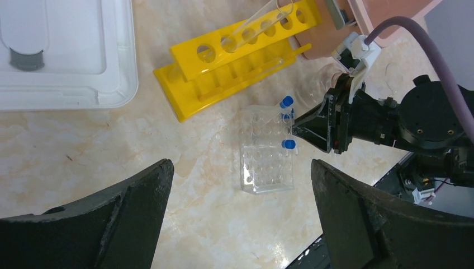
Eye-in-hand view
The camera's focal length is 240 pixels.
**Looking from the camera, where would a wedge on the blue cap near [288, 144] stop it from drifting sideways into the white lid near [79, 30], right or left?**
left

**Supposing the image were spun a quarter turn twice, would the blue cap near [288, 144] lie to the right or left of the white lid near [79, 30]?**
left

**In top-left-origin pixel coordinates, is the y of the white lid near [79, 30] minus the y of the blue cap near [288, 144] positive or negative?**
negative

